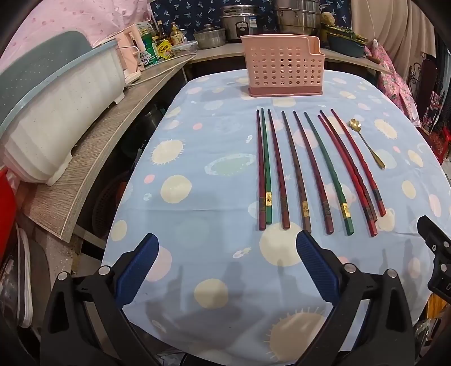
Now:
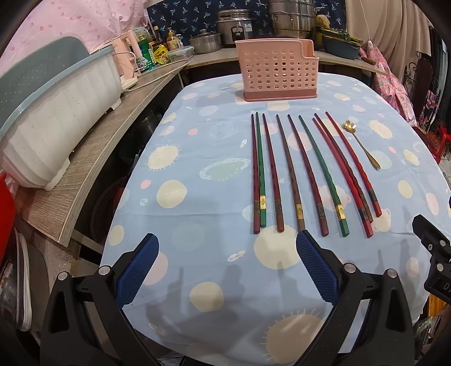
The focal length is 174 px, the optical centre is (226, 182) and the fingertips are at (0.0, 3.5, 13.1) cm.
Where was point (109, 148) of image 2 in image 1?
[112, 142]
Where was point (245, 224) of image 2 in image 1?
[250, 220]
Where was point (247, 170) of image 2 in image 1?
[253, 166]
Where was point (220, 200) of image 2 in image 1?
[225, 196]
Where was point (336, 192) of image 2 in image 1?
[342, 191]
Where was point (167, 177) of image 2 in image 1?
[171, 172]
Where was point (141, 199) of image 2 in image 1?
[145, 194]
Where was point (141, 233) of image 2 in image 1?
[144, 229]
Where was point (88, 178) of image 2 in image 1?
[90, 173]
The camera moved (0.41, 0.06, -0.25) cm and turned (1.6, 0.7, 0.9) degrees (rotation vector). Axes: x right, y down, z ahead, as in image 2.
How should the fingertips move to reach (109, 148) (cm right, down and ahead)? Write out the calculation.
In image 1: (112, 142)
Lens distortion: too large to triangulate
Depth by eye ≈ 26.1 cm
Right of the camera ≈ -21.4 cm
Down from the camera ≈ -6.2 cm
From the fingertips = (right, down, depth) - fingertips = (-21.4, -6.2, 26.1) - (0.0, 3.5, 13.1) = (-21.4, -9.7, 13.0) cm
Between the fingers? no
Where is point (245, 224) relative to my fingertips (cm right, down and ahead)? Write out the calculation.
In image 1: (250, 220)
Lens distortion: small
Corrected for the turn = (250, 220) rotated by (-1.6, -0.7, -0.9) degrees = (249, 225)
Shift in x = 249 - 245 = 4 px, too small to triangulate
Depth by eye ≈ 19.7 cm
Right of the camera ≈ 2.3 cm
Down from the camera ≈ 4.8 cm
From the fingertips = (right, down, depth) - fingertips = (2.3, 4.8, 19.7) - (0.0, 3.5, 13.1) = (2.3, 1.3, 6.6) cm
Between the fingers? no
